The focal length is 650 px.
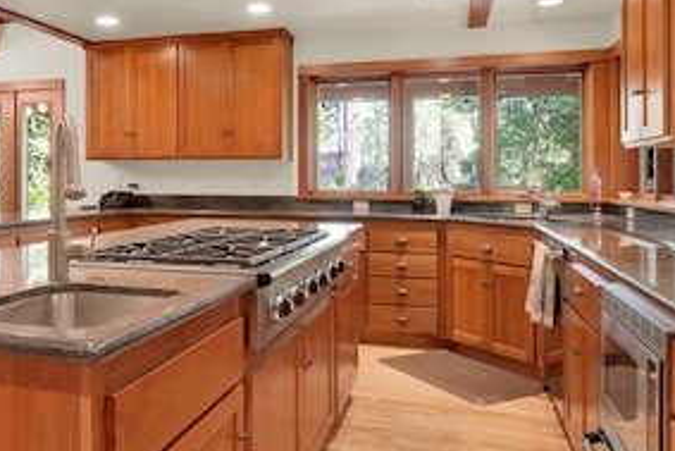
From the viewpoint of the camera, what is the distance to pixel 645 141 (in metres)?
3.03

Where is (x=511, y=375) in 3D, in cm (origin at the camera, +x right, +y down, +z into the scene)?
(103, 91, 425)

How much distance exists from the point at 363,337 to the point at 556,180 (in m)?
1.90

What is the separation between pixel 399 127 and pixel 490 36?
37.7 inches

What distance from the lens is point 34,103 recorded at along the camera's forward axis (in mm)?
5656

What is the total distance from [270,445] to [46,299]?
0.84 meters

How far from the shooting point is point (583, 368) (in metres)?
2.66

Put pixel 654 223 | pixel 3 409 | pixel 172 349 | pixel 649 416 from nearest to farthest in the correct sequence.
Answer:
pixel 3 409 < pixel 172 349 < pixel 649 416 < pixel 654 223

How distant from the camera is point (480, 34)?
16.9ft

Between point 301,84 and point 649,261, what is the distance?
3.66 m

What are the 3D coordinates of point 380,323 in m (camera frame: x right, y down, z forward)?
(0.26, 0.68, 4.73)

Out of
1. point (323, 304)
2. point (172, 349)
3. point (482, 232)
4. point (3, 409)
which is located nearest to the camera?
point (3, 409)

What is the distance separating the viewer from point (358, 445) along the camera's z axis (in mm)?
2991

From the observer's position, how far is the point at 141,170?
5690mm

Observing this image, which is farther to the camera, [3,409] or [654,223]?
[654,223]

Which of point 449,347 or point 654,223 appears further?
point 449,347

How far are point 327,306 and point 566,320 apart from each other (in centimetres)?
109

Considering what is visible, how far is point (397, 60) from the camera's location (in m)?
5.25

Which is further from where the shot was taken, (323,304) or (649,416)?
(323,304)

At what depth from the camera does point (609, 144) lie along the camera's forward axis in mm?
4914

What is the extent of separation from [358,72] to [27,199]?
3294 millimetres

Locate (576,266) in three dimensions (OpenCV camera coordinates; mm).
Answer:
(922, 153, 2781)

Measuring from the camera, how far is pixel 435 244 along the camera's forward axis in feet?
15.3
